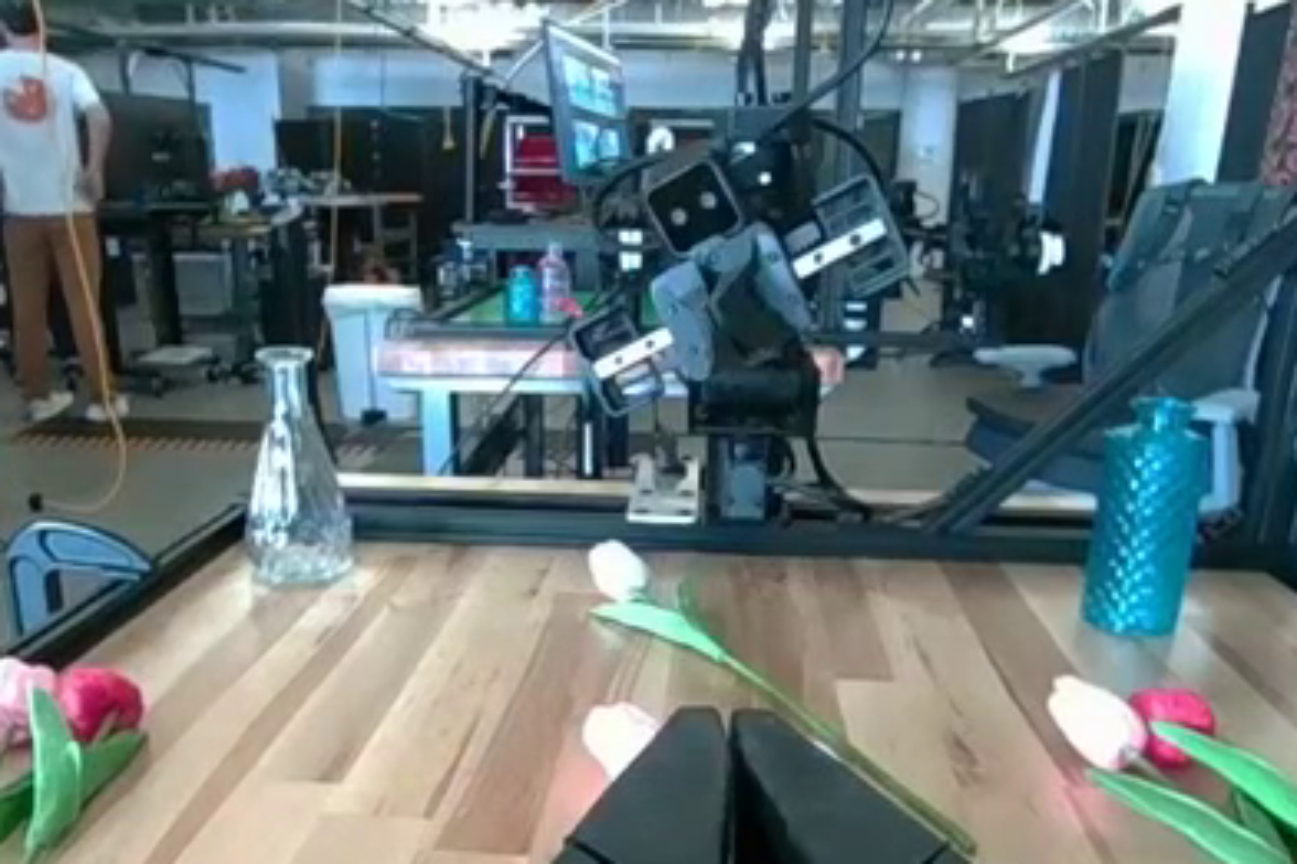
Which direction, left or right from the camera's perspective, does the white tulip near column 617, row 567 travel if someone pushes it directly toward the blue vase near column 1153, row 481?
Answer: right
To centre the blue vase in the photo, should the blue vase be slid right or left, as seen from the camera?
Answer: left
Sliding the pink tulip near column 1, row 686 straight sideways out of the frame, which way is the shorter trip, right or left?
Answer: left
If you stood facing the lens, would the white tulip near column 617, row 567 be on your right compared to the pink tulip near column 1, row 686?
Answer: no
